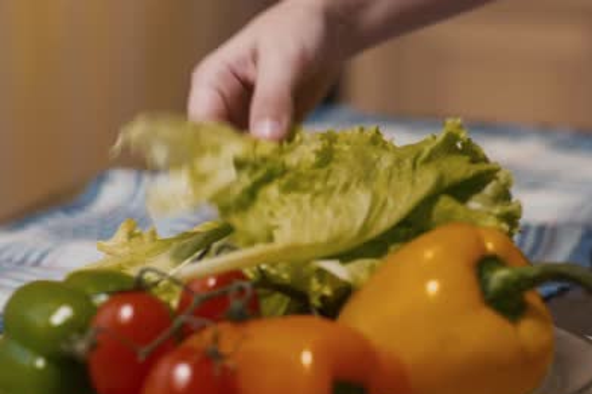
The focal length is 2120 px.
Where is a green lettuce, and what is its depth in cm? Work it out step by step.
Location: (318, 197)
Endpoints: (118, 149), (518, 206)
Span in the image = √((518 - 118)² + (206 - 149)²) = 404 px
True span ≈ 22.5 cm
Depth = focal length · true span / span in the image = 2120 · 22.5 / 404 = 118.1 cm
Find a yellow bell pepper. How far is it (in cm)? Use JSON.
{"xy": [464, 318], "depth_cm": 108.7}
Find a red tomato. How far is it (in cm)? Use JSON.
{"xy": [126, 344], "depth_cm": 105.0}
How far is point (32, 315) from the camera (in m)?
1.096
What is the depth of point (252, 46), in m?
1.442
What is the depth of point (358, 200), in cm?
118.1
